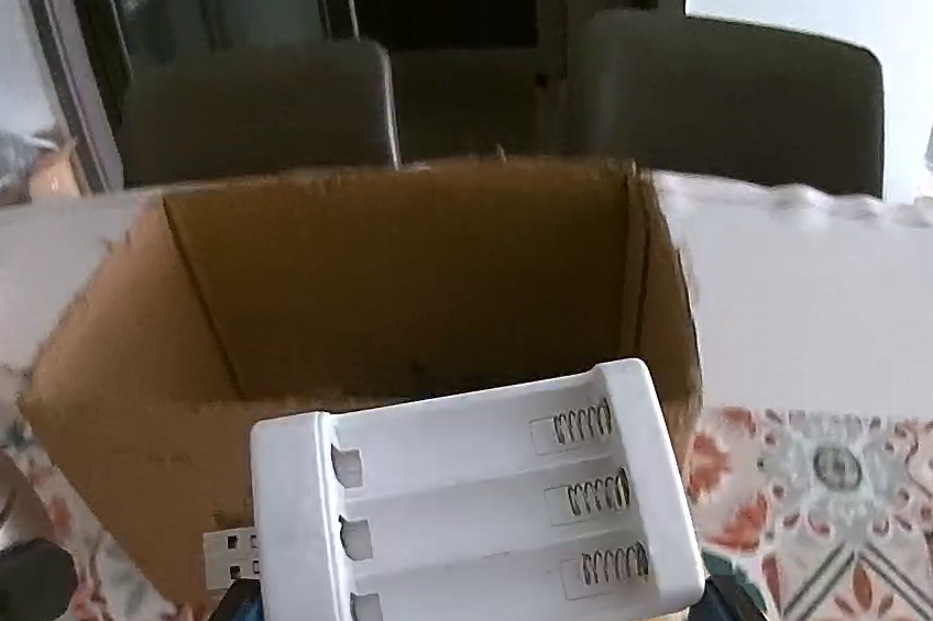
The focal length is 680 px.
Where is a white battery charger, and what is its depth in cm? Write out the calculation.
Position in the image: (450, 527)
Opposite edges: (258, 556), (680, 485)
Size in the image = sqrt((680 - 258)^2 + (556 - 485)^2) = 428 px
True size: about 7.1 cm
Depth = focal length * true size / size in the image = 680 * 7.1 / 428 = 11.3 cm
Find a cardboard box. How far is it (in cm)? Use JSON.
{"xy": [254, 299], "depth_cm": 33.9}
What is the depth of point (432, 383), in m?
0.375
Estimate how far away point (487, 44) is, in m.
2.942
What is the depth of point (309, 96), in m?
0.640
